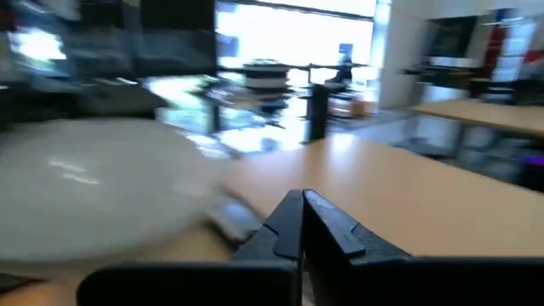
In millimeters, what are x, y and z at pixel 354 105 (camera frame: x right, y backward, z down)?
(1060, -3708, -646)

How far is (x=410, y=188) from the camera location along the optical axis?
0.80 metres

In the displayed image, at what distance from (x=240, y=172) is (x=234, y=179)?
4.9 cm

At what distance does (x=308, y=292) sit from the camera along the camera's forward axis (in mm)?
443

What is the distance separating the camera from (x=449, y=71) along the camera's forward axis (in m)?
2.58

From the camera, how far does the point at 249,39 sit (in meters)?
3.28

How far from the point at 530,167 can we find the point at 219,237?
102.79 inches

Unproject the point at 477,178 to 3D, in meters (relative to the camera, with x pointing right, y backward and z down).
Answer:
(0.639, -0.870, 0.079)

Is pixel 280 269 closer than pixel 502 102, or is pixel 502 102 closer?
pixel 280 269

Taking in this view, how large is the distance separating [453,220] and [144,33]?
9.946ft

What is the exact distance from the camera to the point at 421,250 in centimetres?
54.8

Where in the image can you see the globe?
(103, 187)

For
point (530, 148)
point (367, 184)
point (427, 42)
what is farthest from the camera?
point (427, 42)

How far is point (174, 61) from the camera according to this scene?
295.3 centimetres

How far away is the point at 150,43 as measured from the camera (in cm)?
279.0

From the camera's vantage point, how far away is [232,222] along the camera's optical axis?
0.59 metres

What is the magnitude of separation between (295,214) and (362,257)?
26 mm

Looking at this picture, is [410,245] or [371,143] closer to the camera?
[410,245]
